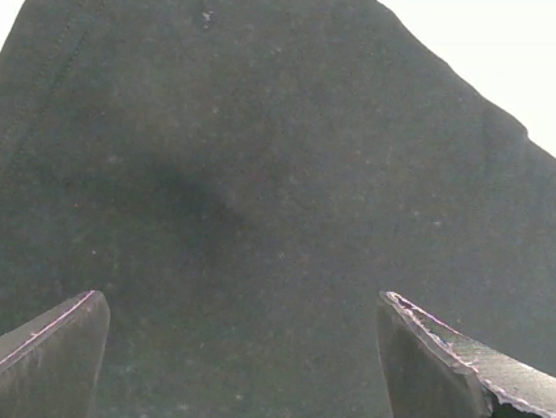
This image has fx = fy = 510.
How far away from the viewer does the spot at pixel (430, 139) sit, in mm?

approximately 214 millimeters

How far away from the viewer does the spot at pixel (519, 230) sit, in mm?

approximately 234 millimeters

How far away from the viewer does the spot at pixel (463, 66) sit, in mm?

approximately 212 millimeters

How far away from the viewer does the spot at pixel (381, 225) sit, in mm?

approximately 216 millimeters

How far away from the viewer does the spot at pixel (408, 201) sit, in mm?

approximately 217 millimeters

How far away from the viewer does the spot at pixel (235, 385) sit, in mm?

approximately 214 millimeters

